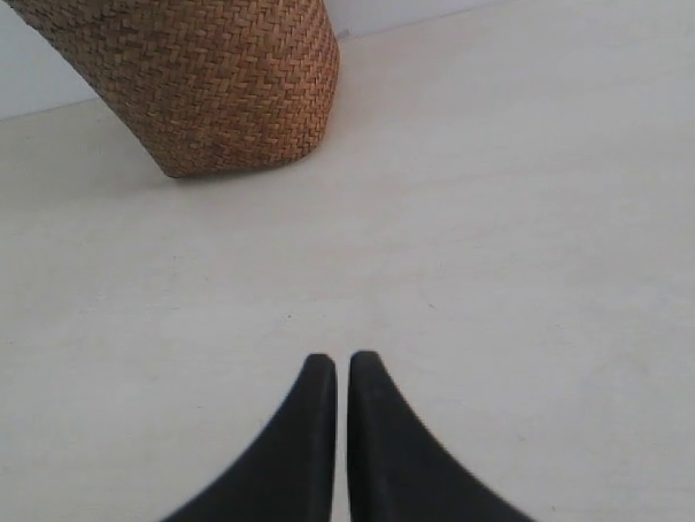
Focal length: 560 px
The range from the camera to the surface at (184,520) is 62 millimeters.
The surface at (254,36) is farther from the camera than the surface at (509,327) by 72 millimeters.
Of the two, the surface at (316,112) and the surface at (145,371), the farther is the surface at (316,112).
